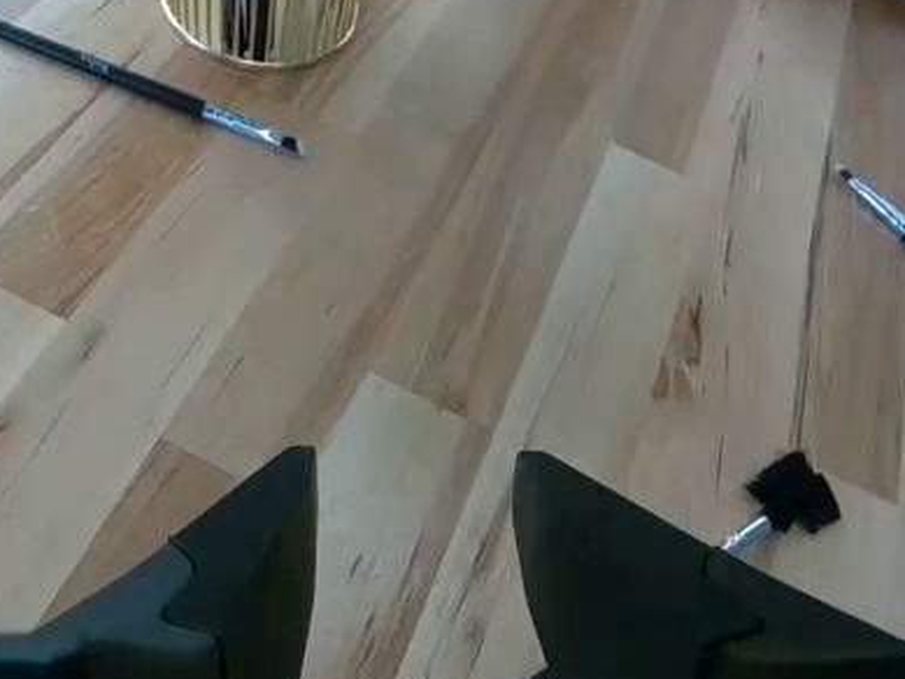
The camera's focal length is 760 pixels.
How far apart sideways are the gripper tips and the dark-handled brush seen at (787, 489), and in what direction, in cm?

12.6cm to the right, approximately.

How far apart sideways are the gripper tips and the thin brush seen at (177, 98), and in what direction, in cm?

7.7cm to the left, approximately.

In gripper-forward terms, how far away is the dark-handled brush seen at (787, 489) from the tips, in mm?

115mm along the approach axis.

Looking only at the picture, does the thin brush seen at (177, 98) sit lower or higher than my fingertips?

The thin brush seen at (177, 98) is higher in the picture.

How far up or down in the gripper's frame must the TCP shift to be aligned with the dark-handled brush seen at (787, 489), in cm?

Go 6.7cm down.

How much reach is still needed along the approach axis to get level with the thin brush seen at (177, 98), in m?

Around 0.192m forward.

